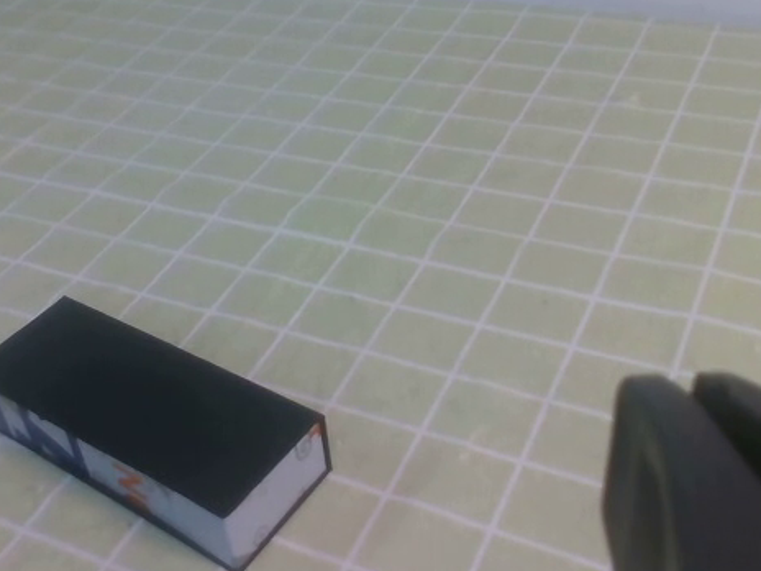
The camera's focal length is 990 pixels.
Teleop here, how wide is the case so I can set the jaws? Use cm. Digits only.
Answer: 7.0
